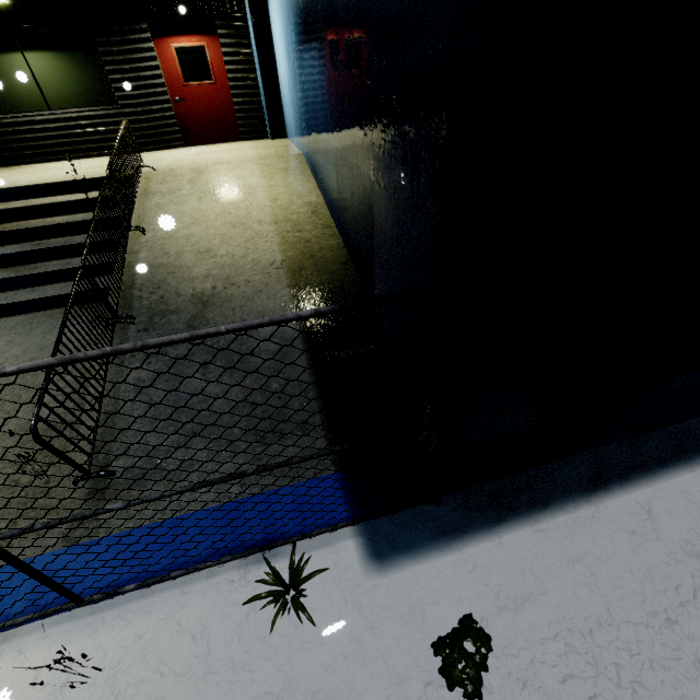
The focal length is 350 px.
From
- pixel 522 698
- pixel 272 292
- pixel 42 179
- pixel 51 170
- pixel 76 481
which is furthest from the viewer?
pixel 51 170

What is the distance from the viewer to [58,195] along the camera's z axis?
7.11 meters

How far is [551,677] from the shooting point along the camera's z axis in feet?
6.84

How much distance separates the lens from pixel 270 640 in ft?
7.67

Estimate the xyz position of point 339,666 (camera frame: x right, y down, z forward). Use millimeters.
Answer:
(-66, 1998, 2209)

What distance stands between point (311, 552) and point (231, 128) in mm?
10598

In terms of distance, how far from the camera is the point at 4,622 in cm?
238

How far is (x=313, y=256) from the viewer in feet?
18.0

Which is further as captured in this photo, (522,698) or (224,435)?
(224,435)

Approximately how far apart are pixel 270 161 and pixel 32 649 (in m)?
8.03

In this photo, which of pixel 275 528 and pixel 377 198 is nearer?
pixel 377 198

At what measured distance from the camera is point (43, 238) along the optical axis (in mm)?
6645

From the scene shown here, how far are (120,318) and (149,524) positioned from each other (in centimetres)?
276

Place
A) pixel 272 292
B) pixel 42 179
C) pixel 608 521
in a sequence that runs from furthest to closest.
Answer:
pixel 42 179
pixel 272 292
pixel 608 521

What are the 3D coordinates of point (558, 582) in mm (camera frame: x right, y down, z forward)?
(1487, 1659, 2498)

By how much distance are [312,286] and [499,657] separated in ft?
14.1

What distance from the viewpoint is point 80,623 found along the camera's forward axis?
2.46 meters

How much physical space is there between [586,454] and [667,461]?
26.8 inches

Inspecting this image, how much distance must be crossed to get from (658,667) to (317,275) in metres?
4.91

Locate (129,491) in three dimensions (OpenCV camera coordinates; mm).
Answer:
(-2037, 1309, 3234)

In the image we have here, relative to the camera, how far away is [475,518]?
2.87 meters

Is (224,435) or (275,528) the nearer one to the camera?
(275,528)

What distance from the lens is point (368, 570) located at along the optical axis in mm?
2625
